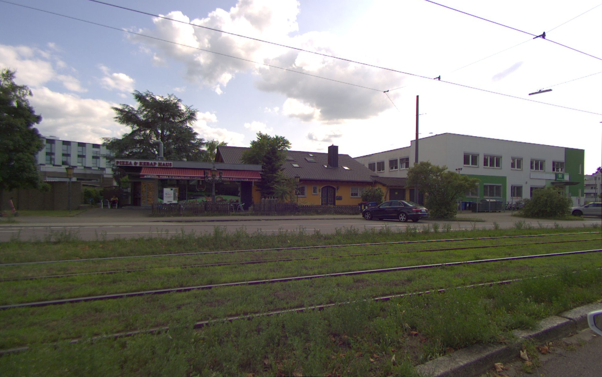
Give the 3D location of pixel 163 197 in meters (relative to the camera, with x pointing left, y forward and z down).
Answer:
(9.90, 21.81, 0.48)

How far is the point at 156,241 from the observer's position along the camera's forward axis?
337 inches

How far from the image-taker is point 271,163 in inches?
1113

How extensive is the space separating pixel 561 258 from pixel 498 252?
1.36 m

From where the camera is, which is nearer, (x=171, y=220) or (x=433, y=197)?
(x=171, y=220)

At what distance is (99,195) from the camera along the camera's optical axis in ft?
99.5

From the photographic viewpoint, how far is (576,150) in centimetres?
4917

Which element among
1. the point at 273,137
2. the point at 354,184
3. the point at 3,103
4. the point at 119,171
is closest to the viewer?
the point at 3,103

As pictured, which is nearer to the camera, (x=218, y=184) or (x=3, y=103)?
(x=3, y=103)

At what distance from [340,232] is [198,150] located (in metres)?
46.3

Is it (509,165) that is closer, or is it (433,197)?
(433,197)

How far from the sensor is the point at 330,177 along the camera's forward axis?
3440 cm

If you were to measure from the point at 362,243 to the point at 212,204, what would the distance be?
1620cm

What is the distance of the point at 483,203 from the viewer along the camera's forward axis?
3505cm

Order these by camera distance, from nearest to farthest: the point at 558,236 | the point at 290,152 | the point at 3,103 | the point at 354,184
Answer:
the point at 558,236
the point at 3,103
the point at 354,184
the point at 290,152

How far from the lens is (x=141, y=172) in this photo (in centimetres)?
2398

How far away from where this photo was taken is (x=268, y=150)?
28.6 metres

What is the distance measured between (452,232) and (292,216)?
40.1 ft

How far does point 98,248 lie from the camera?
25.1 ft

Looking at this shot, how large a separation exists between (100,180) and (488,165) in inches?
2320

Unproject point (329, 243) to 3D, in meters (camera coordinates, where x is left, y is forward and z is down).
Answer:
(-0.80, 9.47, 1.54)

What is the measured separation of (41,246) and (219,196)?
67.0ft

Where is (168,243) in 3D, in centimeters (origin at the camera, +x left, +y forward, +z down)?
(368, 843, 139)
